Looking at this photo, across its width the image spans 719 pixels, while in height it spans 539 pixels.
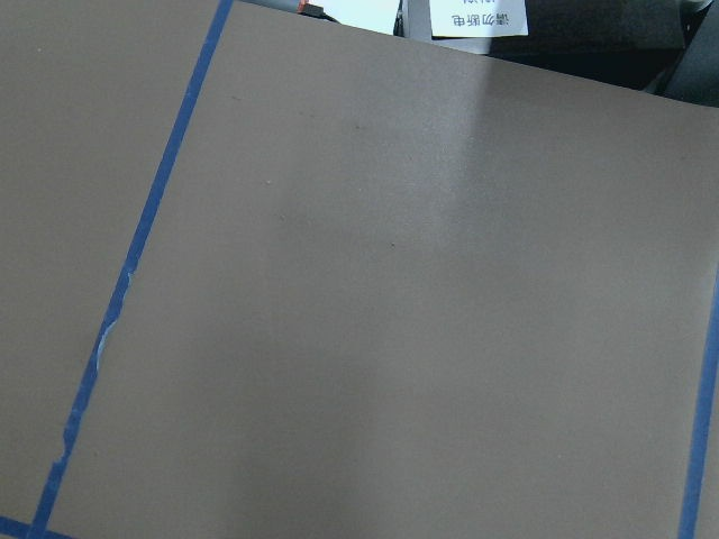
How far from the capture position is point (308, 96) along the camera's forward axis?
0.390 m

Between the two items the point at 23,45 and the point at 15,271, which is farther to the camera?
the point at 23,45

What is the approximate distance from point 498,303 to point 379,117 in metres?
0.162

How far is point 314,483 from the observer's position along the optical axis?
340mm

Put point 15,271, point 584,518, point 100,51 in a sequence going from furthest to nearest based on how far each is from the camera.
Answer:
1. point 100,51
2. point 15,271
3. point 584,518

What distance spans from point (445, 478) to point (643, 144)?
0.913 feet

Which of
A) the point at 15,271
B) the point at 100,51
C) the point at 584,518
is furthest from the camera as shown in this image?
the point at 100,51

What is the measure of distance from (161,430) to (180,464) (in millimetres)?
26

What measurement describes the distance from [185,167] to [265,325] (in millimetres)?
131

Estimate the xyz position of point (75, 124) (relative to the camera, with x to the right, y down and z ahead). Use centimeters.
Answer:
(-21.3, -10.7, 38.7)

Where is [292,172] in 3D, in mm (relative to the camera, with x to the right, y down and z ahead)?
(-50, -70, 379)

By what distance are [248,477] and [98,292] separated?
165 mm

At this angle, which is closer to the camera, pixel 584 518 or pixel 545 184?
pixel 584 518

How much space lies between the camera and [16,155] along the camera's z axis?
0.383 metres

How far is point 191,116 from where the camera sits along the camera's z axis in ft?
1.272

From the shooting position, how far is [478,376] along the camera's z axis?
35.2cm

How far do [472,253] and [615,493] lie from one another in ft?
0.598

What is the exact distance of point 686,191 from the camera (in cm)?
37.5

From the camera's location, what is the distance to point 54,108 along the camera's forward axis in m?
0.390

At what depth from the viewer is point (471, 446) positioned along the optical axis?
0.343m

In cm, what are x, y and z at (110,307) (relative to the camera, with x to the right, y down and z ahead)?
(-17.4, 2.7, 36.2)

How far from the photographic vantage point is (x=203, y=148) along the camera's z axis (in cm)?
38.3
